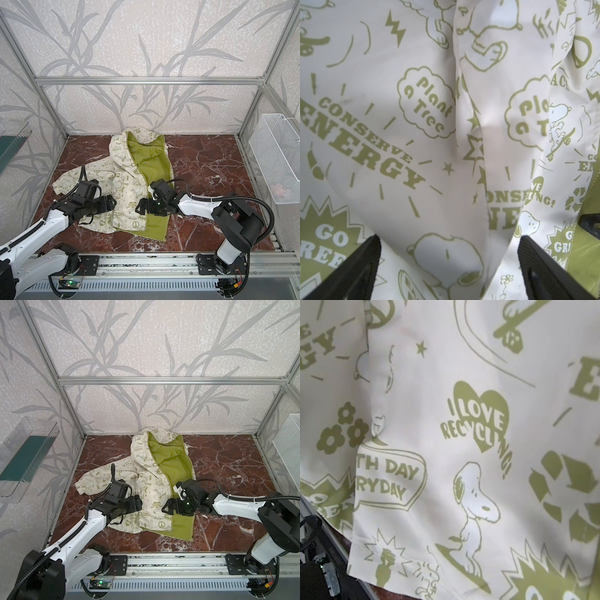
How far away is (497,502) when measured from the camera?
0.132 metres

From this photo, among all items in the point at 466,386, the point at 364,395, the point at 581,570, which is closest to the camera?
the point at 581,570

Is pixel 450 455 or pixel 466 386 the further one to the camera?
pixel 450 455

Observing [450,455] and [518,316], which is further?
[450,455]

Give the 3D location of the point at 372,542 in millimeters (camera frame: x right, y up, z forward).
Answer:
(-46, -54, 202)

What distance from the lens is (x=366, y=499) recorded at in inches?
7.72

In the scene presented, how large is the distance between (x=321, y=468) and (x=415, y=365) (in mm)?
77

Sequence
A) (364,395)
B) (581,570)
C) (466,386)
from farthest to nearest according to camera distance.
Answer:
(364,395) → (466,386) → (581,570)

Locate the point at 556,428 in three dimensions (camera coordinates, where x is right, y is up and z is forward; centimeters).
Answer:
(3.3, 0.6, 8.6)

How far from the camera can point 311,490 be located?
0.192 m

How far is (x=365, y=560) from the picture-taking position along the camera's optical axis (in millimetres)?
206

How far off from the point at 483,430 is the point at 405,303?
0.067m

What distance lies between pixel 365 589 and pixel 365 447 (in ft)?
0.658

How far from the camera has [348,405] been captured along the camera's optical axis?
0.582 feet

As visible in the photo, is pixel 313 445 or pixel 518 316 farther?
pixel 313 445

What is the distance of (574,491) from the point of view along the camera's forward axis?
85 millimetres

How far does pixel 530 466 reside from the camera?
10.2cm

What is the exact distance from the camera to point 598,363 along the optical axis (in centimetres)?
7.0

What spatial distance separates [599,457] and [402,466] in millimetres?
123

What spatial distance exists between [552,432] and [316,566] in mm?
359

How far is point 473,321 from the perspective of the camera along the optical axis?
0.387 ft

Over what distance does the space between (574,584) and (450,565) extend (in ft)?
0.262

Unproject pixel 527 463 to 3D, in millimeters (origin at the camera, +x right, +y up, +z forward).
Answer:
(28, -5, 104)
